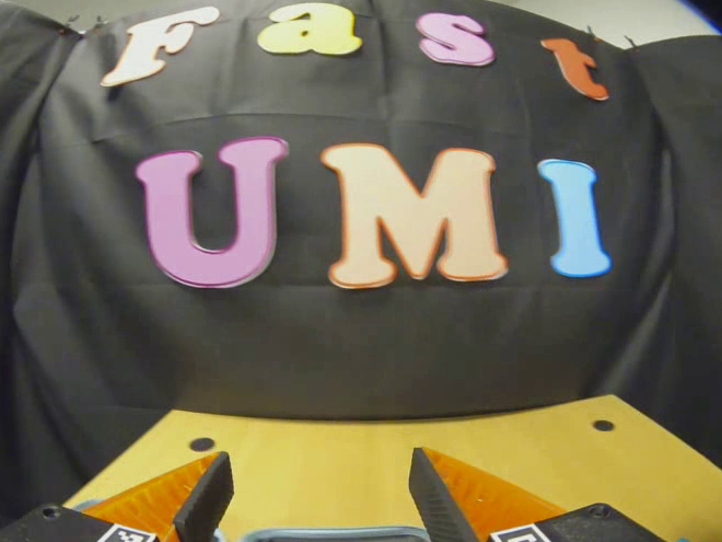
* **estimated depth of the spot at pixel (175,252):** 61.0 centimetres
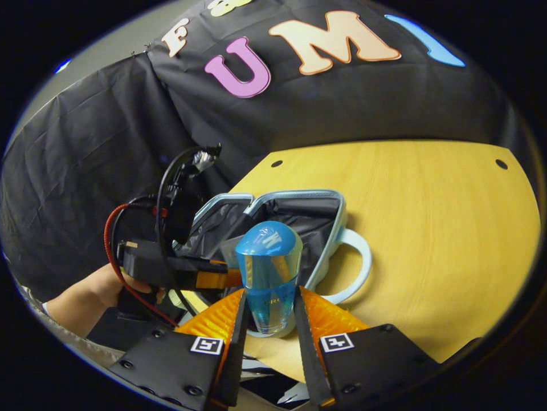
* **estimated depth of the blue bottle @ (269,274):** 10.4 centimetres
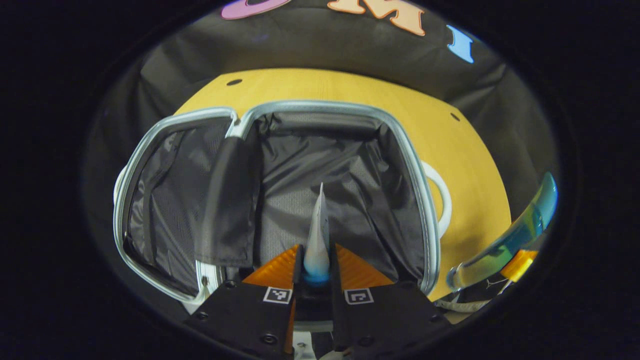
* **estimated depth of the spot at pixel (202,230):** 11.6 centimetres
